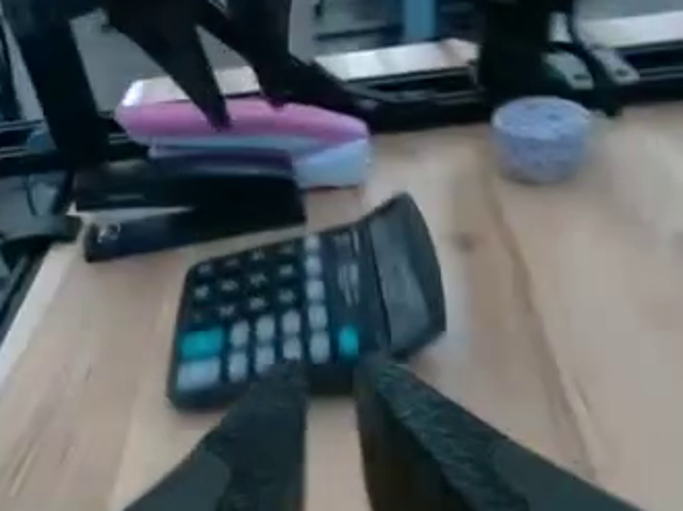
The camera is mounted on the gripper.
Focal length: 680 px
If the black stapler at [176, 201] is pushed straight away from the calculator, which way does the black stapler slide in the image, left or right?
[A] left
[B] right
A
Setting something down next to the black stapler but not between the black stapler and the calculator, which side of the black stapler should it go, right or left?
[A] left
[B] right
A
